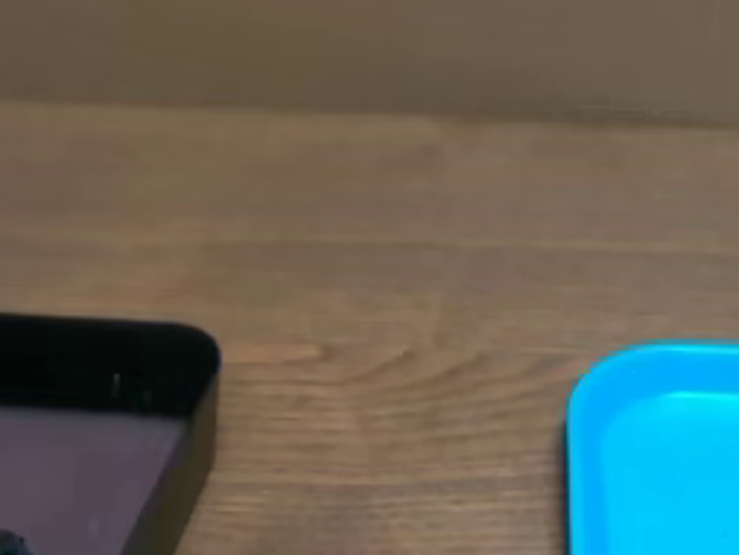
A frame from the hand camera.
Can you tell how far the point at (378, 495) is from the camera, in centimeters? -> Its depth is about 33.5 centimeters.
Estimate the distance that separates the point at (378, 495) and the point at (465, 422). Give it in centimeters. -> 4.8 centimeters
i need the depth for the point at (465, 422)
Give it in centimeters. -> It's roughly 36.4 centimeters from the lens.
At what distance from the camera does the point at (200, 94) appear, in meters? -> 0.648 meters.
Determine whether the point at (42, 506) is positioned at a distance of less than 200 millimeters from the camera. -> no
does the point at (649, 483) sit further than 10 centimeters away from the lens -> yes
